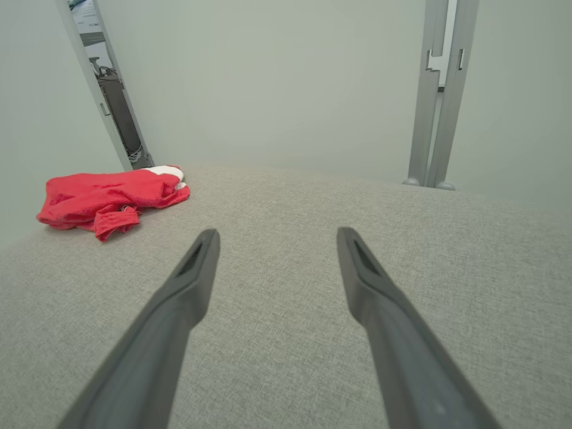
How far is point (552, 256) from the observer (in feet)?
0.846

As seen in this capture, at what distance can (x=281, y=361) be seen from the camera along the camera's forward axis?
0.199m

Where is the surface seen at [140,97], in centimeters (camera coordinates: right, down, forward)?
(-52.1, -42.0, 101.7)

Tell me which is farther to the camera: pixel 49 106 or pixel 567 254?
pixel 49 106

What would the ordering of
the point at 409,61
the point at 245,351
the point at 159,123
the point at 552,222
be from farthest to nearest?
the point at 159,123 > the point at 409,61 > the point at 552,222 > the point at 245,351

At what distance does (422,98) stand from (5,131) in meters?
0.948

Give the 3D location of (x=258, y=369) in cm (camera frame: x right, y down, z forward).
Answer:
(-1.8, 10.4, 19.7)

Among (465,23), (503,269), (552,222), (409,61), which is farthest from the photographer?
(409,61)

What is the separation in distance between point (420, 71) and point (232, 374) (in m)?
0.625

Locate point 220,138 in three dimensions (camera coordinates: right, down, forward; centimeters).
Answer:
(-21.0, -24.2, 92.8)

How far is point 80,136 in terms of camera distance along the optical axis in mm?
787

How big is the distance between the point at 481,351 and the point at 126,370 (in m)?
0.212

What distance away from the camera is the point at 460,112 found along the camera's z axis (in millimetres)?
588

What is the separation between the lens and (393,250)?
0.919 feet

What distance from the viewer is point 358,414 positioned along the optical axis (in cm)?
16.9

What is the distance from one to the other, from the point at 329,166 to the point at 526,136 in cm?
39.9

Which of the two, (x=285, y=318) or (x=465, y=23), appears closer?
(x=285, y=318)

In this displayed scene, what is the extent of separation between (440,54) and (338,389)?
0.610 m

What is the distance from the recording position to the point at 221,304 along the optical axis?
24.6 cm

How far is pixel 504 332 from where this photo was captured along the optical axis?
0.199 meters

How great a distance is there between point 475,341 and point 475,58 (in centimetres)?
53.9

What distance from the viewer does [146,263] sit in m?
0.306

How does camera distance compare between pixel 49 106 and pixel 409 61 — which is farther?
pixel 49 106
